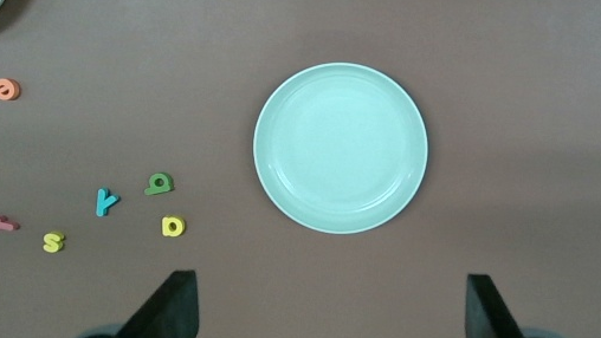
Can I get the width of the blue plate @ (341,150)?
19.8 cm
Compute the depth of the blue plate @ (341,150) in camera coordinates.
54.1 cm
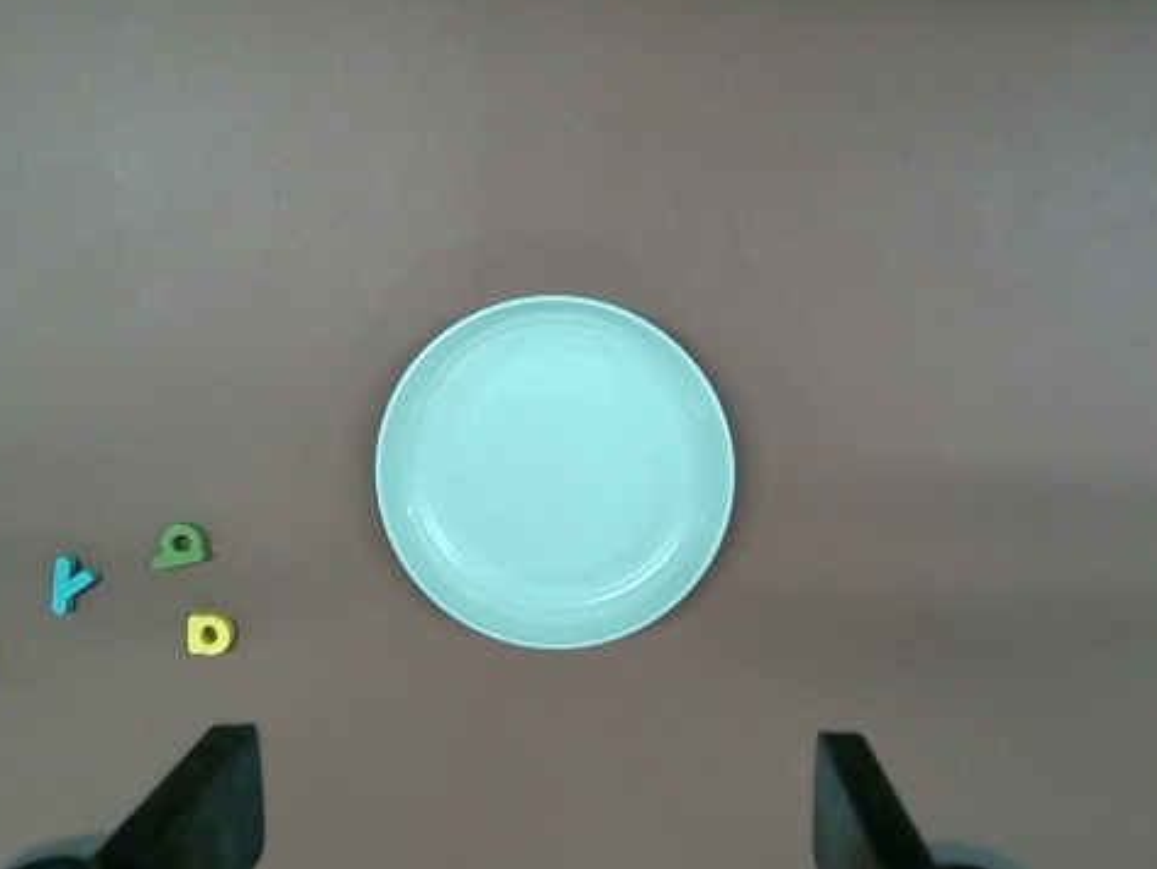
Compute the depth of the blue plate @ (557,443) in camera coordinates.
53.9 cm
